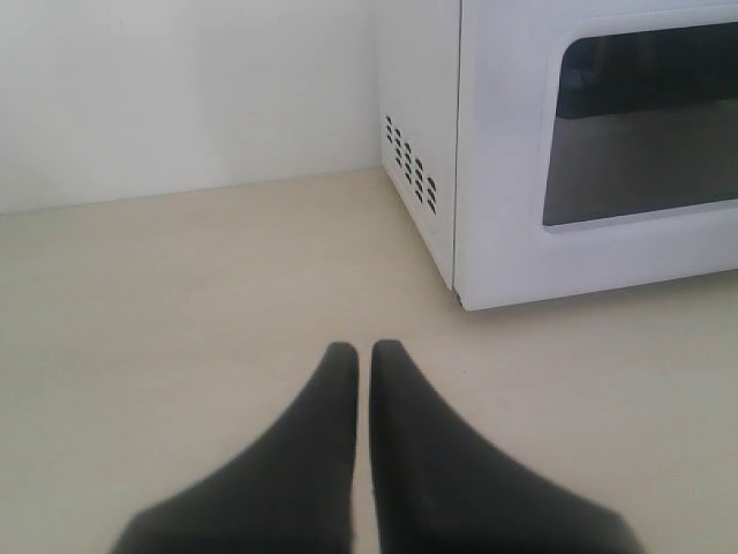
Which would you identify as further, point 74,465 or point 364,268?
point 364,268

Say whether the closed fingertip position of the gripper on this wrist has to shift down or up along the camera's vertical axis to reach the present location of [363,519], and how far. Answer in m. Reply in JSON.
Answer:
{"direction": "down", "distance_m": 0.106}

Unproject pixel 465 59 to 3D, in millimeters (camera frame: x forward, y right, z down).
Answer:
(329, 57, -111)

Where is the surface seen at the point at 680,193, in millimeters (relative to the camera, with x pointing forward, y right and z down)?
(414, 227, -42)

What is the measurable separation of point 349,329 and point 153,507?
177 millimetres

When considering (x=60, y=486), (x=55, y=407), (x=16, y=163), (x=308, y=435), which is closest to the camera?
(x=308, y=435)

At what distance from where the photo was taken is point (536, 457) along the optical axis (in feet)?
1.07

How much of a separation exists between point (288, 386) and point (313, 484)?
33.1 cm

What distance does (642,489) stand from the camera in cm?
30.4

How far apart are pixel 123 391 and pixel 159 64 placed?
13.08 inches

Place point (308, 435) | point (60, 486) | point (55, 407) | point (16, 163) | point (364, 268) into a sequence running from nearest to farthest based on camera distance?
point (308, 435), point (60, 486), point (55, 407), point (364, 268), point (16, 163)

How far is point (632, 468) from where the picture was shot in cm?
31.6

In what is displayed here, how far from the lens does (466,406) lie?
36.0cm

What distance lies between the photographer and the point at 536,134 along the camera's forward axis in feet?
1.13

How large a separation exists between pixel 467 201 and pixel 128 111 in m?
0.39

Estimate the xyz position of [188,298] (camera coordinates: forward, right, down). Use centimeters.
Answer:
(47.8, -15.0, 3.9)

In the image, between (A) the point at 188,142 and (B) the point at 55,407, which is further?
(A) the point at 188,142

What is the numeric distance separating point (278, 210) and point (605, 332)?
345 millimetres

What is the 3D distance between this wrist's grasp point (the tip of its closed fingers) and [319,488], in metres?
0.06

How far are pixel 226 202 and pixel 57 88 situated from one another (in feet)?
0.63

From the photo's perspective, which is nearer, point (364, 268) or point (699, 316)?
point (699, 316)

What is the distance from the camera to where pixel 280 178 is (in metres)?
0.66

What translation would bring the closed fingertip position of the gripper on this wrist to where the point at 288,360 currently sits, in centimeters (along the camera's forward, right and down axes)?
(28.7, -5.7, 4.6)

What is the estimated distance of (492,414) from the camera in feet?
1.16

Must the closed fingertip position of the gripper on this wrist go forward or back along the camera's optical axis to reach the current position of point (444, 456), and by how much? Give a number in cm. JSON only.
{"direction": "back", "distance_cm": 4.7}

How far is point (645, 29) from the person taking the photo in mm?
318

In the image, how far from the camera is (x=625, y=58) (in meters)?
0.36
